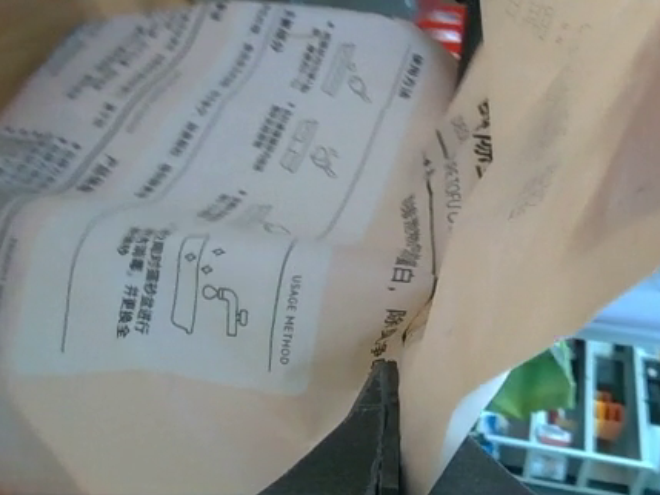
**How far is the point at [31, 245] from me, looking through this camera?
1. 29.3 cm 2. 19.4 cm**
2. 19.4 cm

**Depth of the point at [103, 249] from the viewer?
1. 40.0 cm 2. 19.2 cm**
2. 19.2 cm

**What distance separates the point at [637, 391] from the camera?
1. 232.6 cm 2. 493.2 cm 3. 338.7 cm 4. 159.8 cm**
3. 338.7 cm

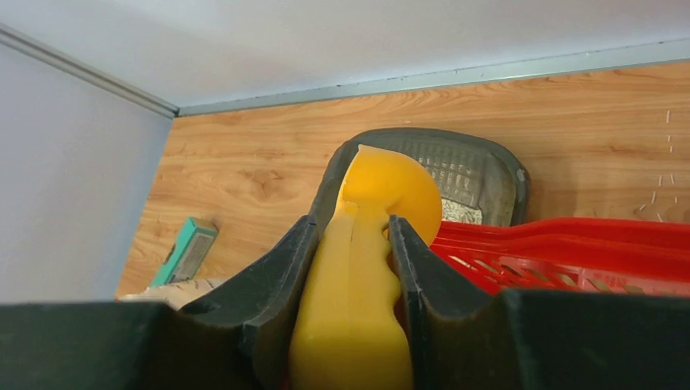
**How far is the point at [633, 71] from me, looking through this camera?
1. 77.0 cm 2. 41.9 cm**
2. 41.9 cm

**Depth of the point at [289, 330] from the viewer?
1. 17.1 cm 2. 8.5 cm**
2. 8.5 cm

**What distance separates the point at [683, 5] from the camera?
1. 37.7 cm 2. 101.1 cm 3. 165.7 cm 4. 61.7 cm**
1. 37.7 cm

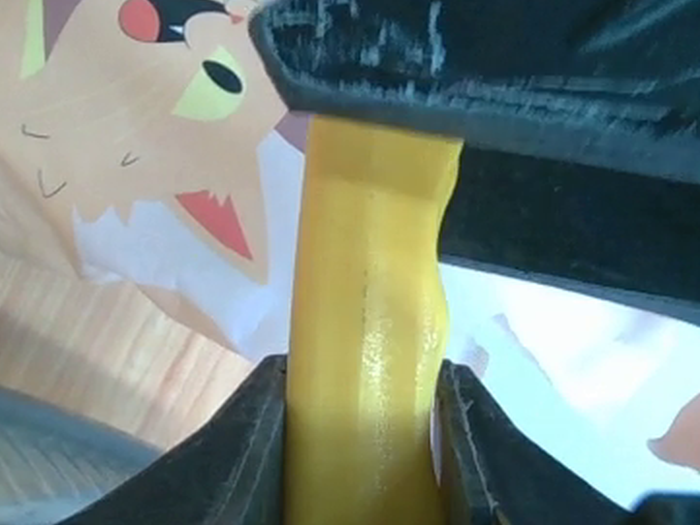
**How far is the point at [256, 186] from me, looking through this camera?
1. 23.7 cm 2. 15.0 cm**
1. 23.7 cm

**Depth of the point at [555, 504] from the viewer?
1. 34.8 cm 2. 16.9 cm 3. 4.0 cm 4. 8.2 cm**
4. 8.2 cm

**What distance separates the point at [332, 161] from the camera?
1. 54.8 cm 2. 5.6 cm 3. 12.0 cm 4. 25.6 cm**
3. 12.0 cm

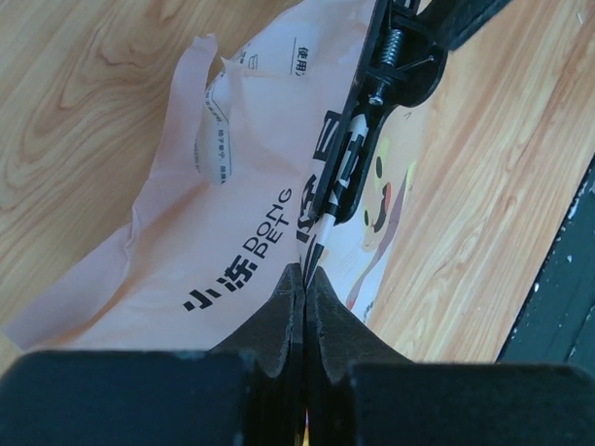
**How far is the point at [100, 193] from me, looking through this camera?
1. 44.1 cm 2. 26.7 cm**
2. 26.7 cm

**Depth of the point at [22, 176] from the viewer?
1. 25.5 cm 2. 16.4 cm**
1. 25.5 cm

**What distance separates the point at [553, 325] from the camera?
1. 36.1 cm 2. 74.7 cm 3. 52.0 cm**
1. 36.1 cm

